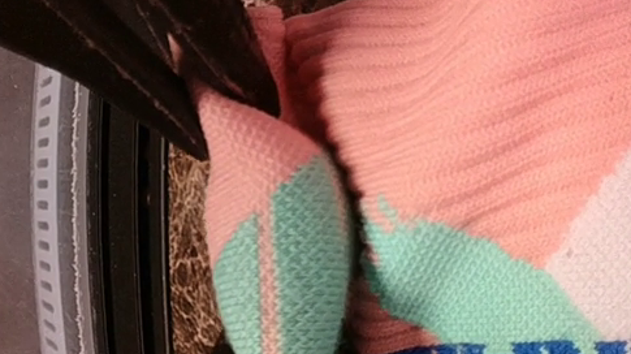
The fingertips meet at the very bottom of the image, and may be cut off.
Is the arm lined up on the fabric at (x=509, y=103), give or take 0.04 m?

no

